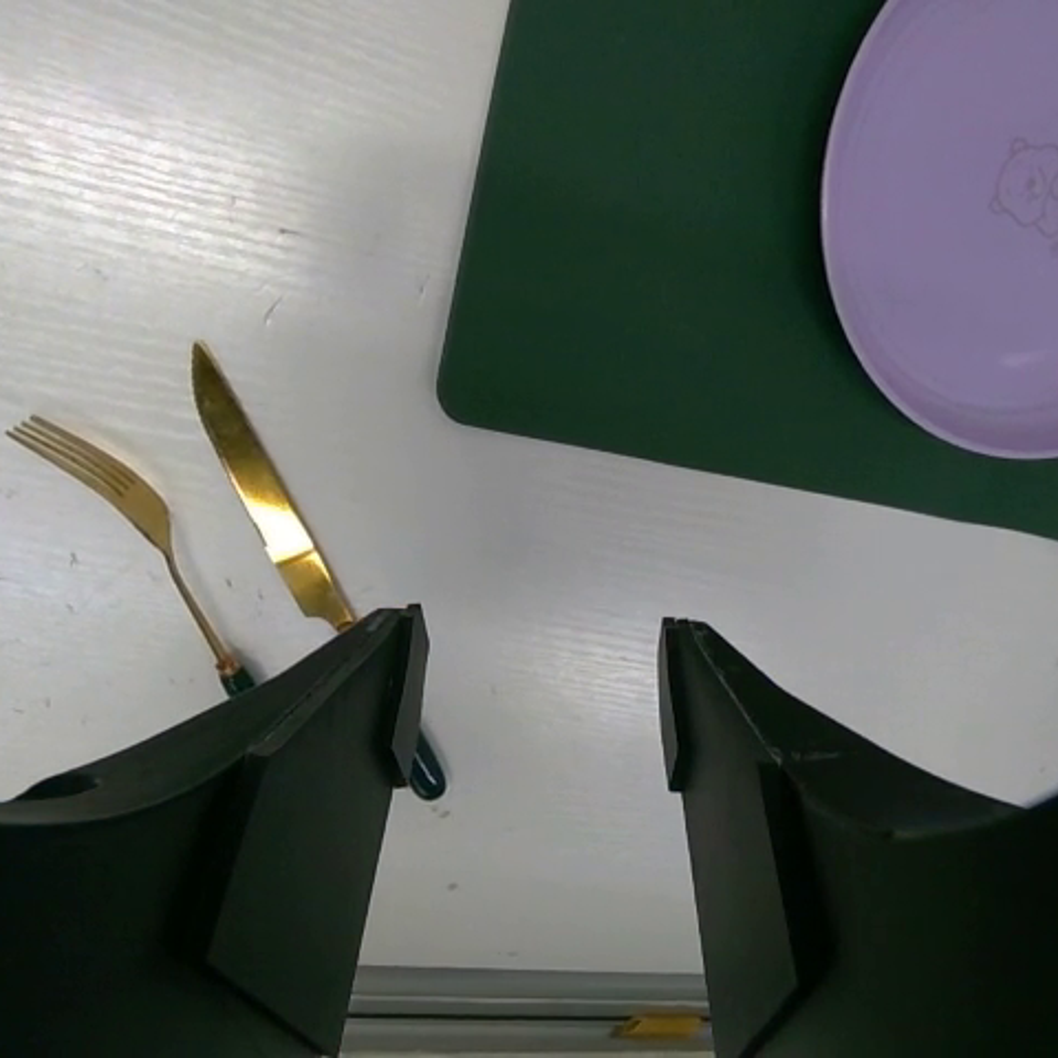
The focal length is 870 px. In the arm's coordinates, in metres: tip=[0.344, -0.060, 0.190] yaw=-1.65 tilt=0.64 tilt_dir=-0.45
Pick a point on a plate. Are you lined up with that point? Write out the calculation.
Plate: pixel (1048, 221)
Spot straight below the gripper: (429, 445)
Offset right in the picture: about 0.240 m
Offset up in the picture: about 0.080 m
Picture right, in the arm's axes = (cos(yaw), sin(yaw)) = (cos(-1.65), sin(-1.65)) = (-0.079, -0.997)
Picture up, in the arm's axes = (-sin(yaw), cos(yaw)) = (0.997, -0.079)
Move = offset right * picture right + offset up * picture up = 0.240 * (-0.079, -0.997) + 0.080 * (0.997, -0.079) = (0.061, -0.246) m
Target = tip + move = (0.344, -0.060) + (0.061, -0.246) = (0.405, -0.306) m
Distance to move = sqrt(0.061^2 + (-0.246)^2) = 0.253 m
Lined up (within 0.02 m)? 0.253 >= 0.02, so no
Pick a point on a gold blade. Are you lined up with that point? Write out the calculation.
Gold blade: pixel (294, 552)
Spot straight below the gripper: (429, 445)
Offset right in the picture: about -0.050 m
Offset up in the picture: about -0.037 m
Picture right, in the arm's axes = (cos(yaw), sin(yaw)) = (cos(-1.65), sin(-1.65)) = (-0.079, -0.997)
Picture up, in the arm's axes = (-sin(yaw), cos(yaw)) = (0.997, -0.079)
Move = offset right * picture right + offset up * picture up = -0.050 * (-0.079, -0.997) + (-0.037) * (0.997, -0.079) = (-0.033, 0.053) m
Target = tip + move = (0.344, -0.060) + (-0.033, 0.053) = (0.311, -0.007) m
Distance to move = sqrt((-0.033)^2 + 0.053^2) = 0.062 m
Lined up (within 0.02 m)? 0.062 >= 0.02, so no
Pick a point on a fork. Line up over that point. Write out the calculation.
Fork: pixel (45, 439)
Spot straight below the gripper: (429, 445)
Offset right in the picture: about -0.123 m
Offset up in the picture: about 0.009 m
Picture right, in the arm's axes = (cos(yaw), sin(yaw)) = (cos(-1.65), sin(-1.65)) = (-0.079, -0.997)
Picture up, in the arm's axes = (-sin(yaw), cos(yaw)) = (0.997, -0.079)
Move = offset right * picture right + offset up * picture up = -0.123 * (-0.079, -0.997) + 0.009 * (0.997, -0.079) = (0.019, 0.122) m
Target = tip + move = (0.344, -0.060) + (0.019, 0.122) = (0.363, 0.062) m
Distance to move = sqrt(0.019^2 + 0.122^2) = 0.123 m
Lined up before moving (within 0.02 m)? 0.123 >= 0.02, so no
